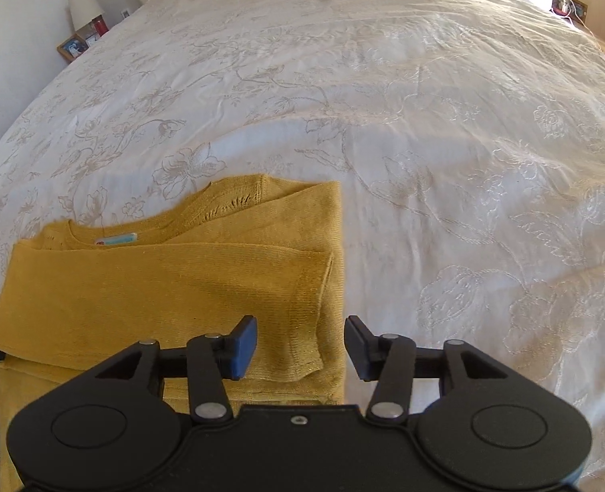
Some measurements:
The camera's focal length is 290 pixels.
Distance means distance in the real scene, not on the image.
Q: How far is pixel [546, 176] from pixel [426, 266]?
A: A straight line from pixel [546, 176] to pixel [426, 266] would be 15.9 centimeters long.
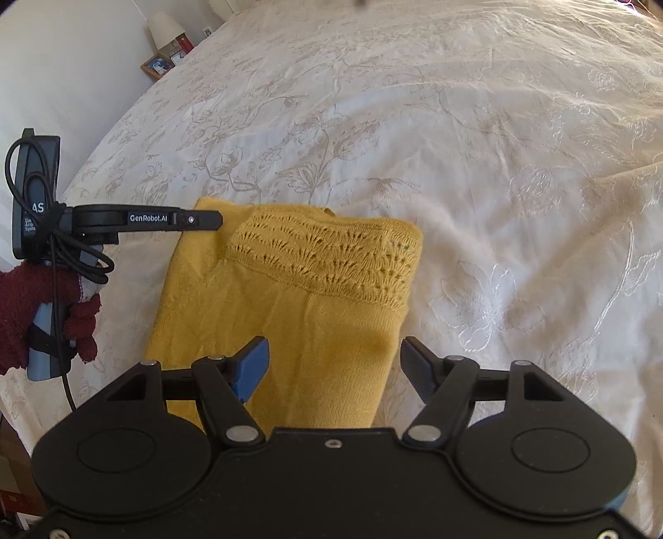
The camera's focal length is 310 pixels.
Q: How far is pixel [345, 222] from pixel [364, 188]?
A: A straight line from pixel [345, 222] to pixel [364, 188] would be 6.7 centimeters long.
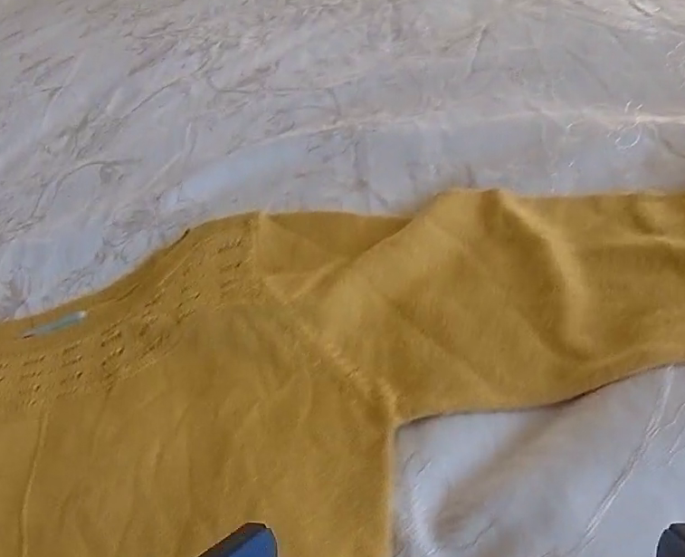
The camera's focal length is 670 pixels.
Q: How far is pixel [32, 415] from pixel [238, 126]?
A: A straight line from pixel [32, 415] to pixel [238, 126] would be 26.8 centimeters long.
